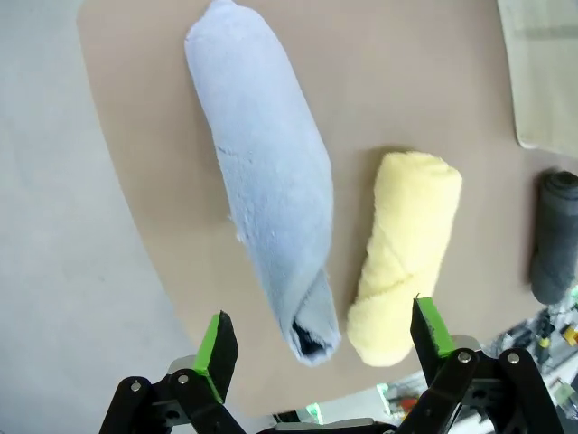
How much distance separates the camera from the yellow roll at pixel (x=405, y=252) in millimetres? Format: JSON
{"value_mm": 304}
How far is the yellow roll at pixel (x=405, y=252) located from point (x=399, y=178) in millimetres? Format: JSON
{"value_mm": 72}
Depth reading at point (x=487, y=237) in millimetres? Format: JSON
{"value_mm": 435}
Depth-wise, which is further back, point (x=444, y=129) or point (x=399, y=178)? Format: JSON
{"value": "point (x=444, y=129)"}
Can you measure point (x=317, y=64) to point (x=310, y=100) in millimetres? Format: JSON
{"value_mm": 36}
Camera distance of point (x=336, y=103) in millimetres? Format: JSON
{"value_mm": 302}
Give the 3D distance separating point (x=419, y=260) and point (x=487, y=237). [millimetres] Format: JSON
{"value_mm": 222}
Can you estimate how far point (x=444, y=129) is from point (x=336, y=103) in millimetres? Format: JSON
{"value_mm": 147}
